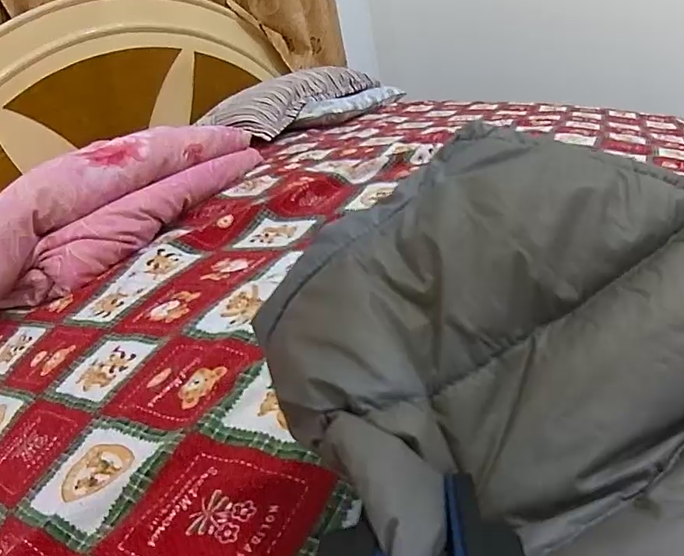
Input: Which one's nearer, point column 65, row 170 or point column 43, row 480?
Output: point column 43, row 480
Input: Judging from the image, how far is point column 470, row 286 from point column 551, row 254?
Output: about 2.7 cm
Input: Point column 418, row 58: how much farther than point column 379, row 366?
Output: about 210.1 cm
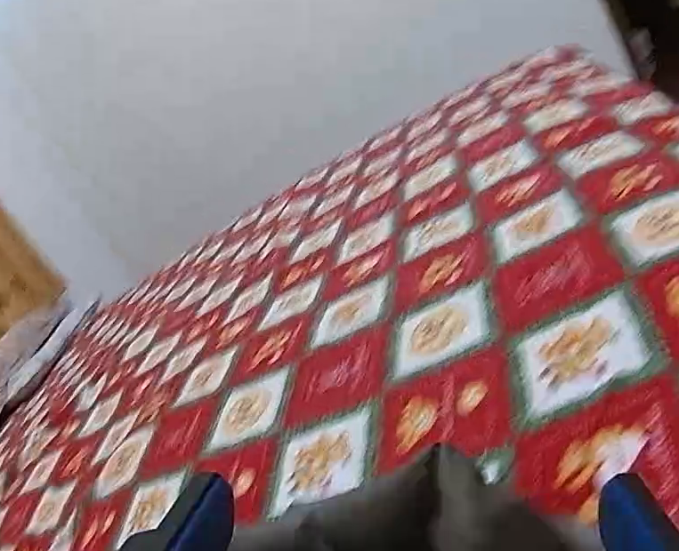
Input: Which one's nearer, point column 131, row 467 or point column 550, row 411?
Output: point column 550, row 411
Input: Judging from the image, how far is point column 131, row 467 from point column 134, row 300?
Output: about 90.3 cm
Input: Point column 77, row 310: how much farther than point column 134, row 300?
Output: about 25.8 cm
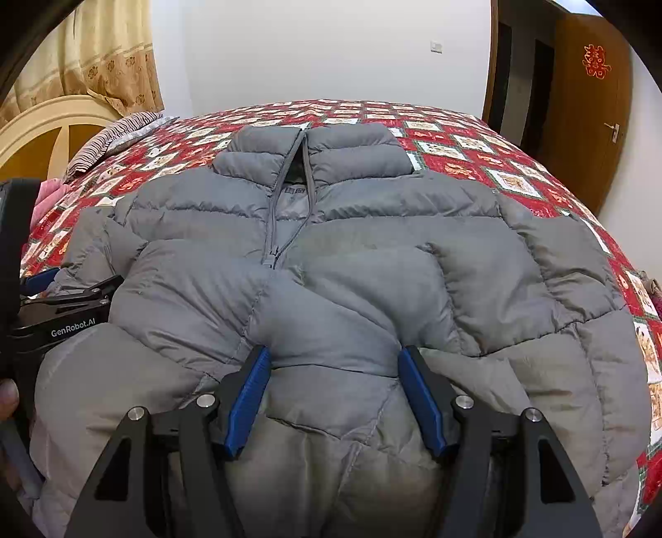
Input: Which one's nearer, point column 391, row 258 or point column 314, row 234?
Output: point column 391, row 258
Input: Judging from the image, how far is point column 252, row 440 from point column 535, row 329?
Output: about 12.6 cm
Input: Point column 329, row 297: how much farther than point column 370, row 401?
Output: about 3.5 cm
